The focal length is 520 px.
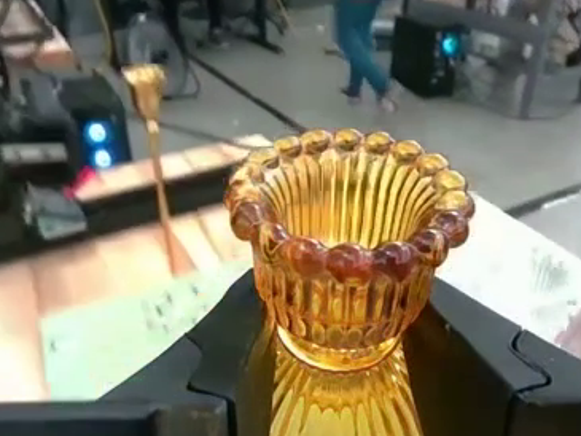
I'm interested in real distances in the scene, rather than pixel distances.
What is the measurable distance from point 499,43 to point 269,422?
3735 millimetres

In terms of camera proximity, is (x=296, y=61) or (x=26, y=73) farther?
(x=296, y=61)

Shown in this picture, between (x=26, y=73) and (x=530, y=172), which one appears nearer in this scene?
(x=26, y=73)

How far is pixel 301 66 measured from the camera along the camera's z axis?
4187 millimetres

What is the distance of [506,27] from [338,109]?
1151 mm

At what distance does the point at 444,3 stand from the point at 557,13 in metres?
0.784

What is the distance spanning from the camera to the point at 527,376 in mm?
62

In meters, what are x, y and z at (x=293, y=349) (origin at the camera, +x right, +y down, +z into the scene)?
(0.001, 0.024, 0.096)

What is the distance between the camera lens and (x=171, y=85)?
3.424m

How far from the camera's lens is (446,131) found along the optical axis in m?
3.033

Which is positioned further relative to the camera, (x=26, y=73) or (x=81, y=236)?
(x=26, y=73)

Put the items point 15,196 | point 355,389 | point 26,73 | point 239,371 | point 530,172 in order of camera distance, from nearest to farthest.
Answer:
1. point 239,371
2. point 355,389
3. point 15,196
4. point 26,73
5. point 530,172

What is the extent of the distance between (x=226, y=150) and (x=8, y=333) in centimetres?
43.9

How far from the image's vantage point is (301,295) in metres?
0.081

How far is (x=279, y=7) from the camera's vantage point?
4.952 meters

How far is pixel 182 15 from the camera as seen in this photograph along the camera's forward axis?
4352 millimetres

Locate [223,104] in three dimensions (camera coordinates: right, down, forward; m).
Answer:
(-0.447, -0.764, 3.459)

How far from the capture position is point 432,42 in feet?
10.971

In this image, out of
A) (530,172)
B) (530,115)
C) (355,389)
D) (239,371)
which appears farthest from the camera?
(530,115)

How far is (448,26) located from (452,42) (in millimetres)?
108

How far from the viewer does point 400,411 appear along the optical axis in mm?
103

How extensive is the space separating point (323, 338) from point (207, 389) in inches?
1.25

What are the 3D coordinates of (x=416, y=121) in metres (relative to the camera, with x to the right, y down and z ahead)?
(0.773, -0.593, 3.156)
